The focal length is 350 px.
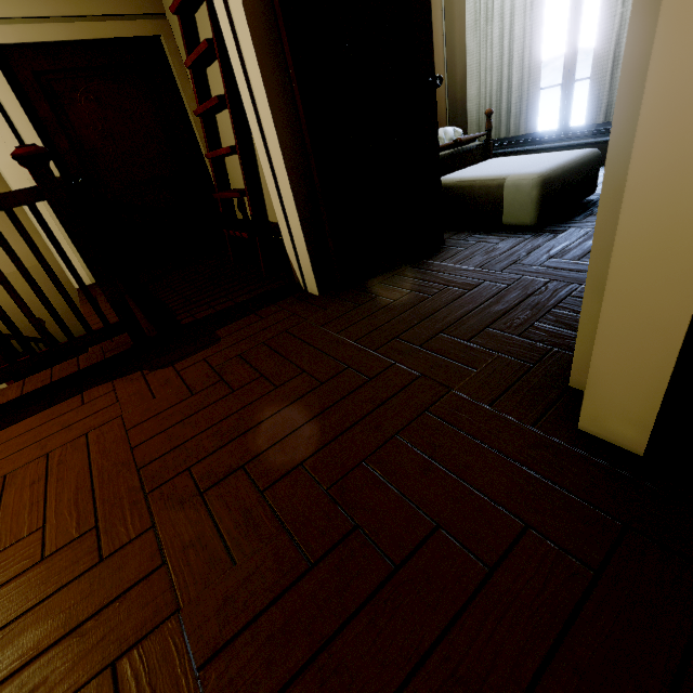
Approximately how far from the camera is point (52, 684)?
2.38 ft

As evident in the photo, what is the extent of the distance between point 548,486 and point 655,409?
0.99 ft

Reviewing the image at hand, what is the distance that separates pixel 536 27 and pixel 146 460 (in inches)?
199

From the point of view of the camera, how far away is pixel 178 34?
12.0 ft

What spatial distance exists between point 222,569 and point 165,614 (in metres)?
0.14

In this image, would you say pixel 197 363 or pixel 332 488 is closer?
pixel 332 488

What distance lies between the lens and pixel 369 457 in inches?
41.8

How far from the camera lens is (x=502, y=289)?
181 cm

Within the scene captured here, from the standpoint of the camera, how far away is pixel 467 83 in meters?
4.27

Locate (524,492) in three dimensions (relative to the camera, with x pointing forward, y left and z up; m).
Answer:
(0.87, -0.45, -0.37)

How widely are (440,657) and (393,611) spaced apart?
0.11m

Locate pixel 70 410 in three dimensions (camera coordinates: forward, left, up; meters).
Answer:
(1.65, 1.32, -0.31)

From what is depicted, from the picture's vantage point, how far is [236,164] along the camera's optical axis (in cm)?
398

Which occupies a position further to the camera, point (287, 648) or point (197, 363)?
point (197, 363)

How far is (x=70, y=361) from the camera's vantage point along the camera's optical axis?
216cm

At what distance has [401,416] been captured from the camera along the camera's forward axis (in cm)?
118

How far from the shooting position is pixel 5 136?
3.22m

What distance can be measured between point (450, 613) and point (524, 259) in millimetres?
1951

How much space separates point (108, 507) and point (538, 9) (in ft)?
17.2

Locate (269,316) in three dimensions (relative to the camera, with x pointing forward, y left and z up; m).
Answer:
(2.13, 0.48, 0.18)

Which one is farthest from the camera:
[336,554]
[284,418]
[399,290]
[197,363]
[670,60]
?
[399,290]

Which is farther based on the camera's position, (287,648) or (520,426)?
(520,426)

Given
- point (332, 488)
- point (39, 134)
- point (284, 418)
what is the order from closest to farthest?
point (332, 488) < point (284, 418) < point (39, 134)
